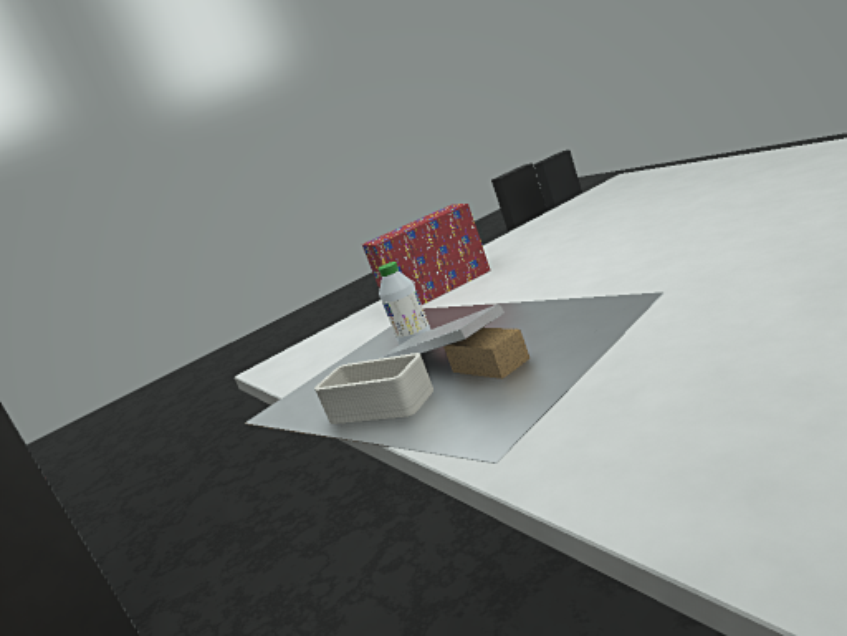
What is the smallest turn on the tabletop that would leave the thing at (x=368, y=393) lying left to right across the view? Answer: 26 degrees
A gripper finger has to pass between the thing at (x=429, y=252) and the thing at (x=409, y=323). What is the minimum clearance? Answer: 13 cm
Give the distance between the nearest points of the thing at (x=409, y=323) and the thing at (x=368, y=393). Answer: 16 cm
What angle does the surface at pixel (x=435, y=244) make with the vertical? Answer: 0 degrees
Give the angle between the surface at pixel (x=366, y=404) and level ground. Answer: 90 degrees
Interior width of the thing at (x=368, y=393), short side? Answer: 6 cm
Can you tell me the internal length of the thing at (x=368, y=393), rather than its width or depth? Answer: 13 cm
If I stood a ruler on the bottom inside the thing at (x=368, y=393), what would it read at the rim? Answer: 5 cm
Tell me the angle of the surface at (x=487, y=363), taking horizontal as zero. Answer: 89 degrees
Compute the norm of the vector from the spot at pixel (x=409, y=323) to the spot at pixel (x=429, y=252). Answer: 24 cm
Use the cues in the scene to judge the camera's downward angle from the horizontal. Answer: 16 degrees
